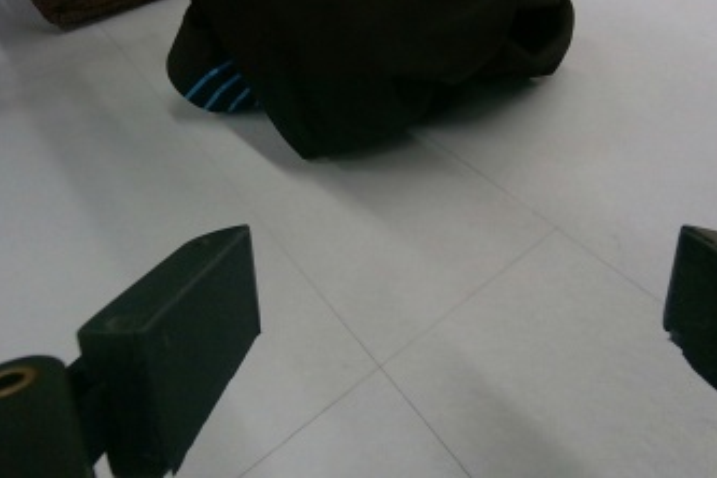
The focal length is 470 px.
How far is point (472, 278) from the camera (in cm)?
18.9
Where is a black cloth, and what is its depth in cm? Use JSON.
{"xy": [345, 35], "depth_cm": 19.6}
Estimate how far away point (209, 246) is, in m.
0.079
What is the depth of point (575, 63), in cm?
28.2
